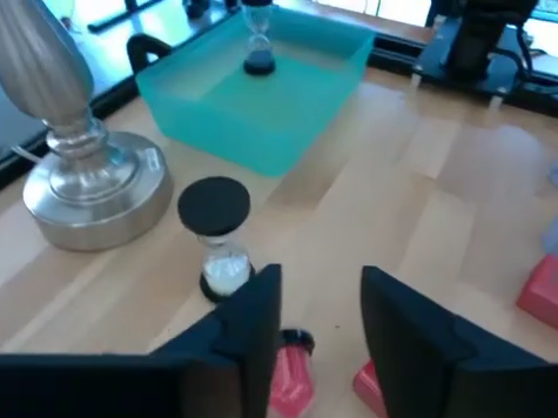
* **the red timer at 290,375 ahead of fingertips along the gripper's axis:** 9 centimetres
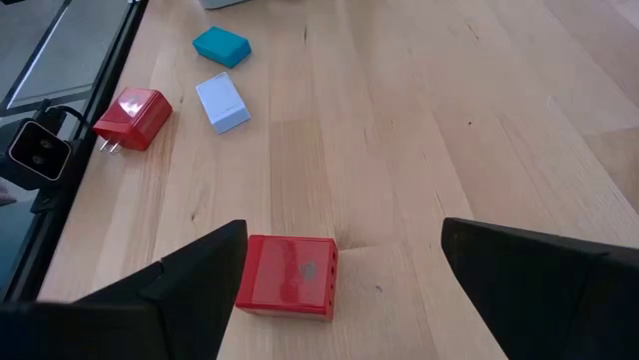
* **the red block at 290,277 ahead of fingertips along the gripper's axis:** 6 centimetres
